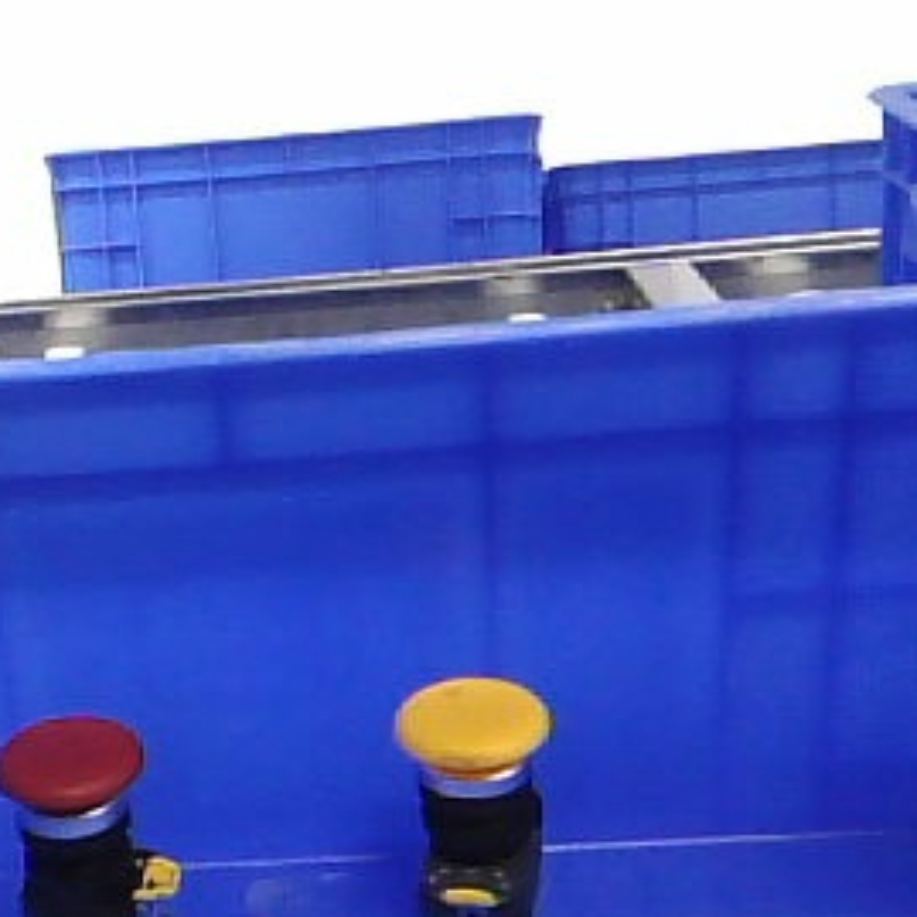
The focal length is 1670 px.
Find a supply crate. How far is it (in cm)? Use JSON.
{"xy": [407, 196], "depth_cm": 136.3}
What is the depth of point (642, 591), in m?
0.453
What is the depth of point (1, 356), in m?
1.056
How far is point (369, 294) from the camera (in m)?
1.052
